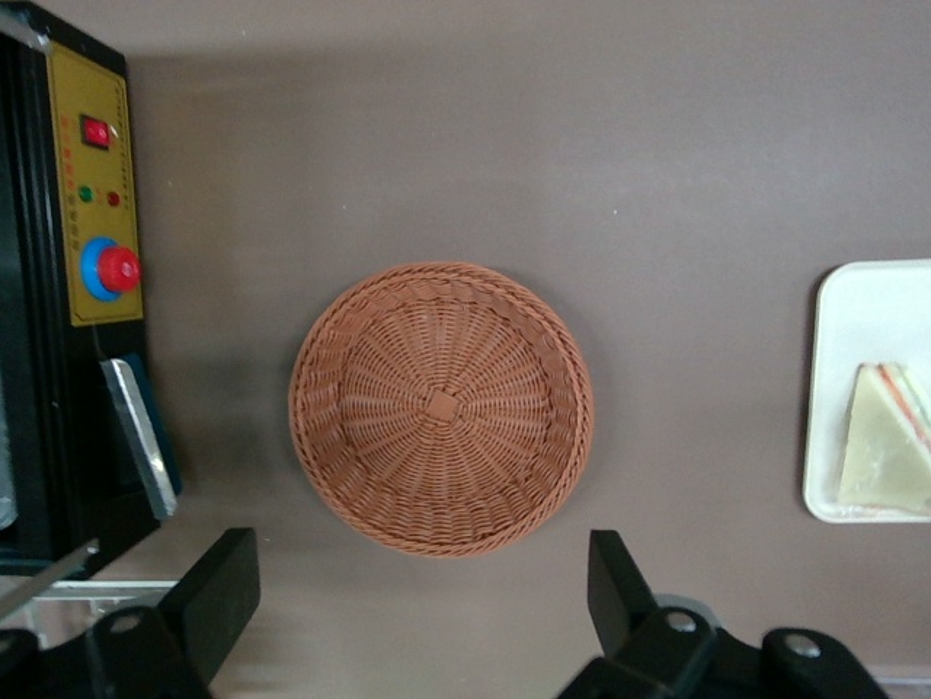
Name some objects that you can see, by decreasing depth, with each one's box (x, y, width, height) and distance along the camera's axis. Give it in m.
- brown wicker basket: [289, 262, 305, 294]; 0.582 m
- wrapped sandwich: [838, 363, 93, 151]; 0.573 m
- white rectangular plate: [803, 259, 128, 264]; 0.548 m
- black and yellow machine: [0, 3, 179, 572]; 0.499 m

